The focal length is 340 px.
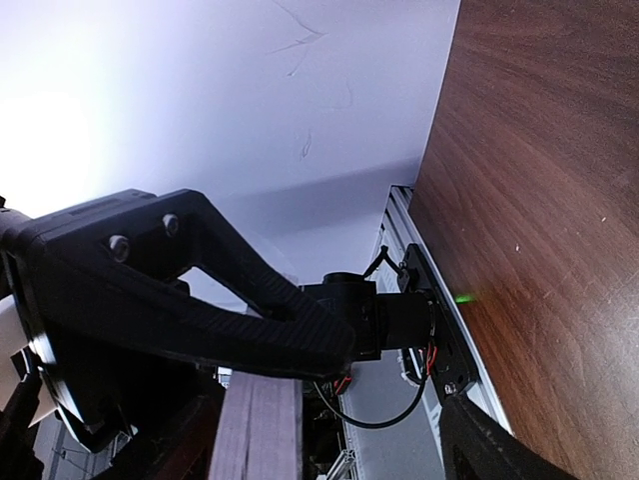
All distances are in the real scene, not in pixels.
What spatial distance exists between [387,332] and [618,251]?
23.3cm

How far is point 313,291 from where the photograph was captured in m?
0.322

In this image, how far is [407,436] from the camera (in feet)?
1.286

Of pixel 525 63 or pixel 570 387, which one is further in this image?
pixel 525 63

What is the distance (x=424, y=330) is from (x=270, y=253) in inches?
12.53

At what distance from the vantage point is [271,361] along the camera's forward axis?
69 mm

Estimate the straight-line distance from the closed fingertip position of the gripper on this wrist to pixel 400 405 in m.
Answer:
0.403

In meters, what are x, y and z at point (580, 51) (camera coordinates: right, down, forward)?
(0.168, -0.122, 0.154)

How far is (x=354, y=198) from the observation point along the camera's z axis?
521 mm

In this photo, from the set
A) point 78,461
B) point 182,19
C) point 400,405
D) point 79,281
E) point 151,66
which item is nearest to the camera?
point 79,281

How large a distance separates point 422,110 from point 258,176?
25.2cm

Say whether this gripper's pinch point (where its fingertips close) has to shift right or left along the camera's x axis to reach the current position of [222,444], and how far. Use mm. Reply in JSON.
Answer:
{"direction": "left", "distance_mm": 20}

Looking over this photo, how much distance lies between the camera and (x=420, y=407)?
369 mm

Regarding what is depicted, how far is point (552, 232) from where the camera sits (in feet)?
0.648

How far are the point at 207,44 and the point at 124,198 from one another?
1.111 ft

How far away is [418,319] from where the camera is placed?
33.8 centimetres

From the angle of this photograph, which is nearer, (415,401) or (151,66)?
(415,401)

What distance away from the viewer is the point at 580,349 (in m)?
0.163

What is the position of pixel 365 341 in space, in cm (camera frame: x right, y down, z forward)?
(4.0, 9.9, 31.3)

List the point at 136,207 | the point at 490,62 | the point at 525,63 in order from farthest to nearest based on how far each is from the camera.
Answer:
the point at 490,62 → the point at 525,63 → the point at 136,207

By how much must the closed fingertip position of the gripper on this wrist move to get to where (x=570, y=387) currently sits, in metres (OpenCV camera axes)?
(0.159, 0.043, 0.073)

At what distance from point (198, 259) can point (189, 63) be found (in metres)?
0.367

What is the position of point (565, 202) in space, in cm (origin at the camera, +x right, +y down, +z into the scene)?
(16.0, -2.3, 18.5)

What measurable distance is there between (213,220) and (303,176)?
39.2cm

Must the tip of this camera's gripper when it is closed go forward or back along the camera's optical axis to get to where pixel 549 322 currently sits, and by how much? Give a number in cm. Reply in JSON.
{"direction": "forward", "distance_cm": 10.3}

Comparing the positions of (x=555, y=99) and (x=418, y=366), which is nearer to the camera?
(x=555, y=99)

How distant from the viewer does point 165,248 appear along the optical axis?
9.5 cm
